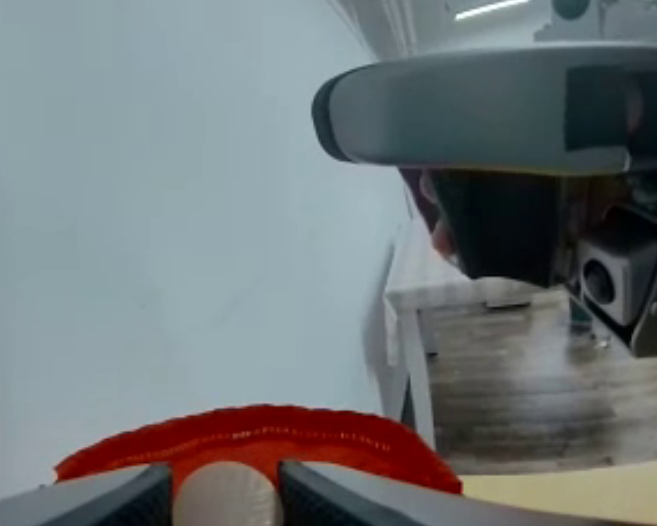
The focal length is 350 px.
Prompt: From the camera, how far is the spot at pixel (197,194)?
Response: It's roughly 43.9 centimeters from the lens.

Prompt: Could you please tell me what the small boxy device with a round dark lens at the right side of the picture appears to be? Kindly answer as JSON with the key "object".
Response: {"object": "camera"}

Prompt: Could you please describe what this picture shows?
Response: A gripper's fingers are at the bottom edge around a pale rounded object in front of something red, with a grey device and a small camera at the upper right, a pale wall on the left, and a white table on a wood-look floor in the background.

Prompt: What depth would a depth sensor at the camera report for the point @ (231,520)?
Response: Looks like 8.8 centimeters.

